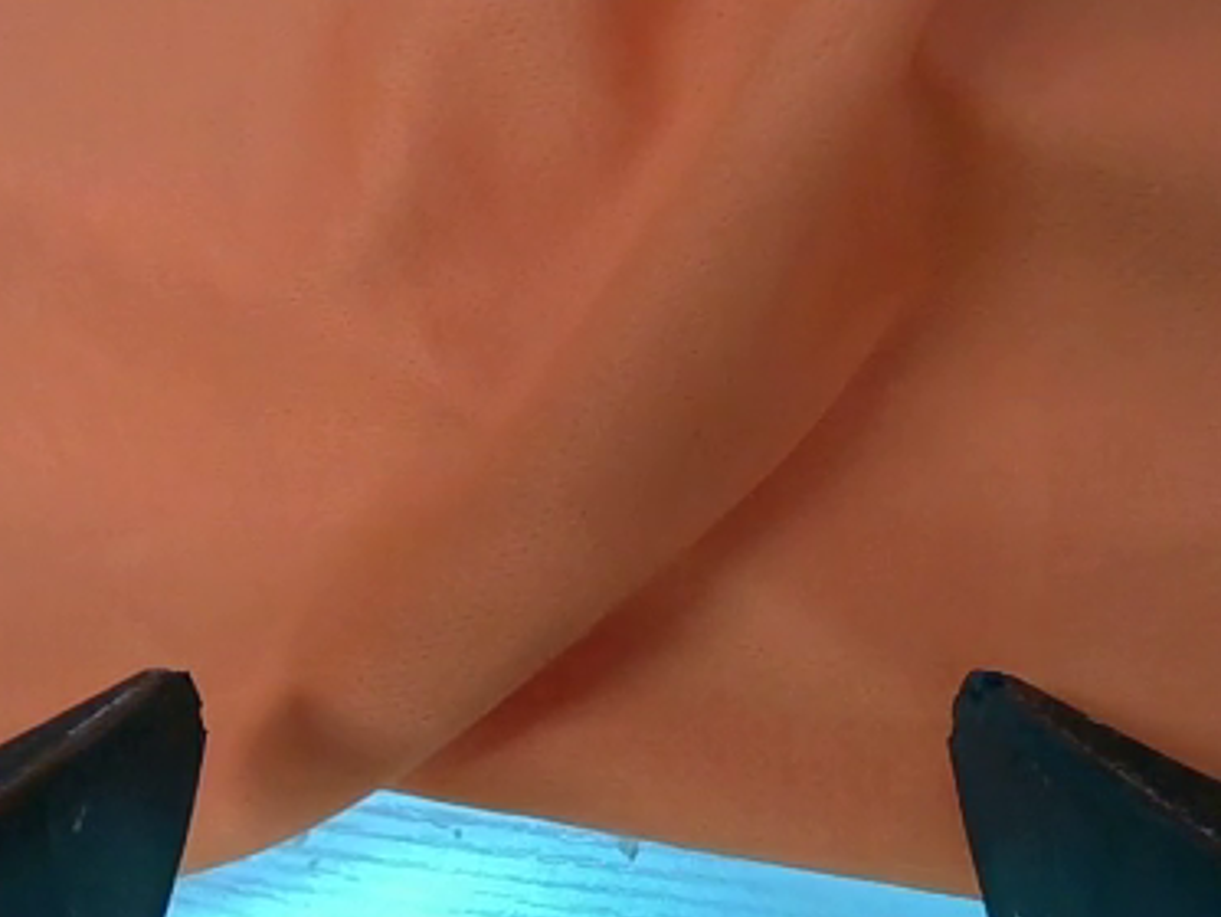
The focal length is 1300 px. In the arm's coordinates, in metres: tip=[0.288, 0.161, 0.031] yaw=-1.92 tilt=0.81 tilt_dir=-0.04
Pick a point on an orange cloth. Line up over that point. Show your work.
Orange cloth: at (574, 266)
Where the gripper would land: (612, 673)
Error right in the picture: about -0.005 m
Error up in the picture: about 0.051 m
Picture right, in the arm's axes = (cos(yaw), sin(yaw)) = (cos(-1.92), sin(-1.92)) = (-0.342, -0.940)
Picture up, in the arm's axes = (-sin(yaw), cos(yaw)) = (0.940, -0.342)
Move = error right * picture right + error up * picture up = -0.005 * (-0.342, -0.940) + 0.051 * (0.940, -0.342) = (0.050, -0.013) m
New position = tip + move = (0.288, 0.161) + (0.050, -0.013) = (0.338, 0.148) m
Length of the move = sqrt(0.050^2 + (-0.013)^2) = 0.052 m
Already lined up (within 0.02 m)? 0.052 >= 0.02, so no
